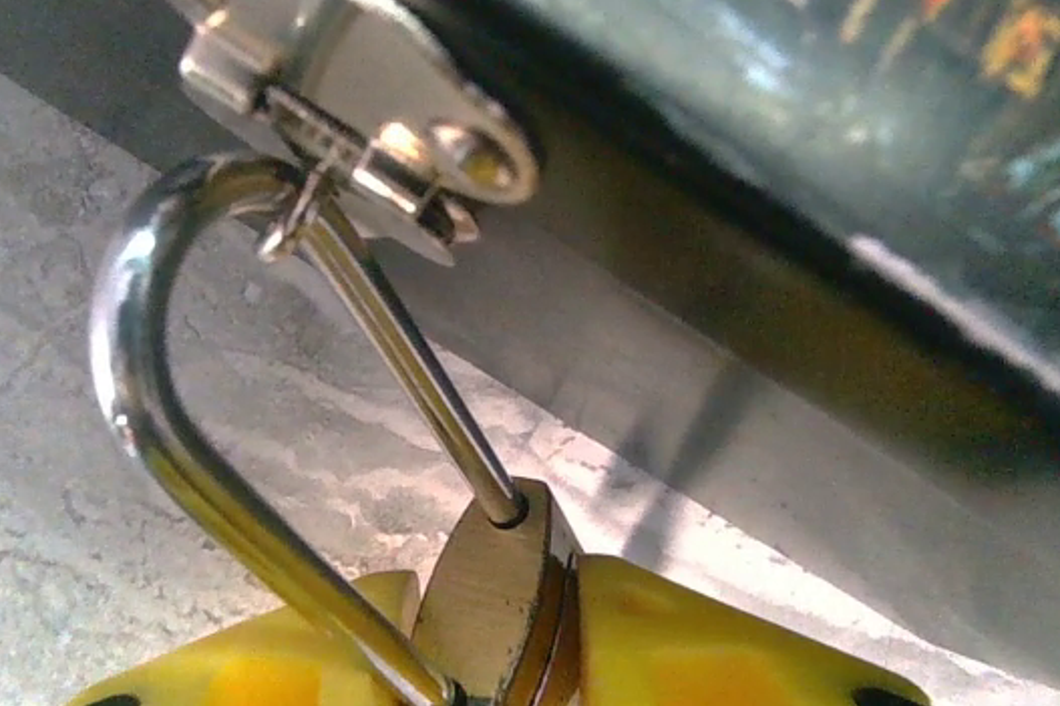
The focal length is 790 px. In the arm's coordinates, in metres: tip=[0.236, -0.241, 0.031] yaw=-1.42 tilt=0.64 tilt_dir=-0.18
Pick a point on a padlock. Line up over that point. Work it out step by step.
Padlock: pixel (481, 678)
Spot straight below the gripper: (487, 614)
Offset right in the picture ≈ -0.005 m
Offset up in the picture ≈ -0.001 m
Picture right, in the arm's axes = (cos(yaw), sin(yaw)) = (cos(-1.42), sin(-1.42)) = (0.150, -0.989)
Picture up, in the arm's axes = (-sin(yaw), cos(yaw)) = (0.989, 0.150)
Move = offset right × picture right + offset up × picture up = -0.005 × (0.150, -0.989) + (-0.001) × (0.989, 0.150) = (-0.002, 0.005) m
New position = tip + move = (0.236, -0.241) + (-0.002, 0.005) = (0.234, -0.236) m
Distance to move = √((-0.002)² + 0.005²) = 0.005 m
Lined up to begin with (within 0.02 m)? 0.005 < 0.02, so yes
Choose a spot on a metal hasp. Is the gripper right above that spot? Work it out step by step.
Metal hasp: pixel (302, 49)
Spot straight below the gripper: (487, 614)
Offset right in the picture ≈ -0.024 m
Offset up in the picture ≈ 0.043 m
Picture right, in the arm's axes = (cos(yaw), sin(yaw)) = (cos(-1.42), sin(-1.42)) = (0.150, -0.989)
Picture up, in the arm's axes = (-sin(yaw), cos(yaw)) = (0.989, 0.150)
Move = offset right × picture right + offset up × picture up = -0.024 × (0.150, -0.989) + 0.043 × (0.989, 0.150) = (0.039, 0.030) m
New position = tip + move = (0.236, -0.241) + (0.039, 0.030) = (0.275, -0.211) m
Distance to move = √(0.039² + 0.030²) = 0.049 m
Lined up (within 0.02 m)? 0.049 ≥ 0.02, so no
